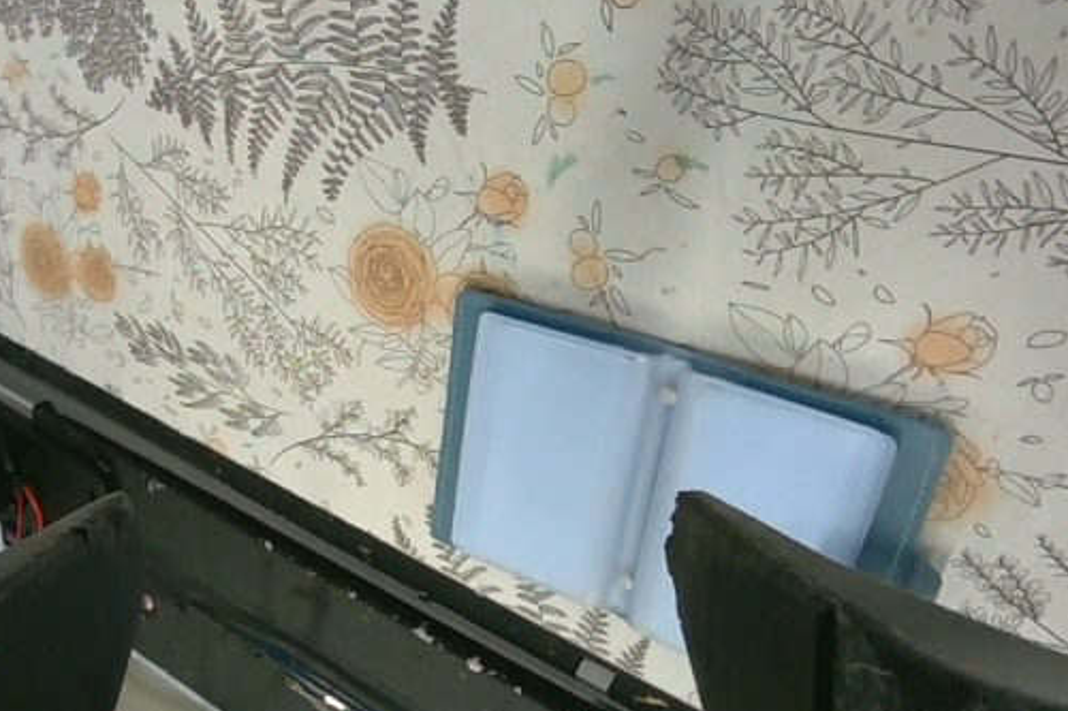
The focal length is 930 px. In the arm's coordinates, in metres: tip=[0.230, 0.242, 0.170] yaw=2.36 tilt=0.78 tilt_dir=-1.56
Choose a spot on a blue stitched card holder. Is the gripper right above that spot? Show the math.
Blue stitched card holder: at (605, 421)
Spot straight below the gripper: (727, 296)
Gap right in the image ≈ -0.031 m
Gap up in the image ≈ -0.043 m
Image right, in the arm's axes = (cos(yaw), sin(yaw)) = (cos(2.36), sin(2.36)) = (-0.710, 0.704)
Image up, in the arm's axes = (-sin(yaw), cos(yaw)) = (-0.704, -0.710)
Move = gap right × image right + gap up × image up = -0.031 × (-0.710, 0.704) + (-0.043) × (-0.704, -0.710) = (0.052, 0.009) m
Target = tip + move = (0.230, 0.242) + (0.052, 0.009) = (0.282, 0.251) m
Distance to move = √(0.052² + 0.009²) = 0.053 m
Lined up (within 0.02 m)? 0.053 ≥ 0.02, so no
